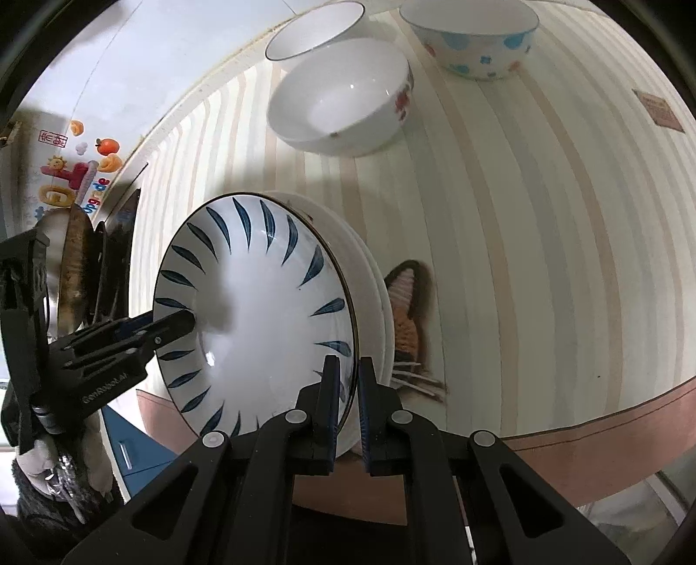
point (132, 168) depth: 0.409m
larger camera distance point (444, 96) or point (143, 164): point (143, 164)
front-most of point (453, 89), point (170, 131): point (453, 89)
